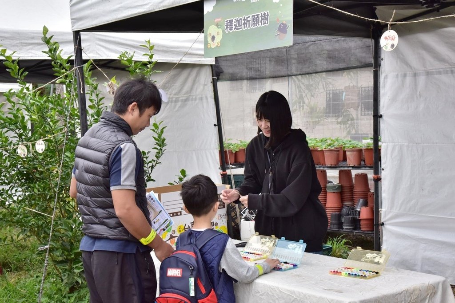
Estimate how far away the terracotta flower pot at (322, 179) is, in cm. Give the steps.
Edges: (321, 169), (323, 186)
Physical span ≈ 19.6 cm
Span in the image = √((323 - 321)² + (186 - 169)²) = 17 px
Focal length ≈ 470 px
Depth = focal length · physical span / span in the image = 470 · 19.6 / 17 = 541.9 cm
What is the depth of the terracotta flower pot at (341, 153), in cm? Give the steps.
Edges: (340, 146), (341, 162)
Physical span ≈ 17.0 cm
Span in the image = √((341 - 340)² + (162 - 146)²) = 16 px
Depth = focal length · physical span / span in the image = 470 · 17.0 / 16 = 499.4 cm
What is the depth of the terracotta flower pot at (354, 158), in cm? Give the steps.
Edges: (353, 148), (353, 166)
Physical span ≈ 18.5 cm
Span in the image = 166 - 148 = 18 px
Depth = focal length · physical span / span in the image = 470 · 18.5 / 18 = 483.1 cm
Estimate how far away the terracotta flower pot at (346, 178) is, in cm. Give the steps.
Edges: (345, 169), (345, 184)
Physical span ≈ 16.7 cm
Span in the image = 184 - 169 = 15 px
Depth = focal length · physical span / span in the image = 470 · 16.7 / 15 = 523.3 cm
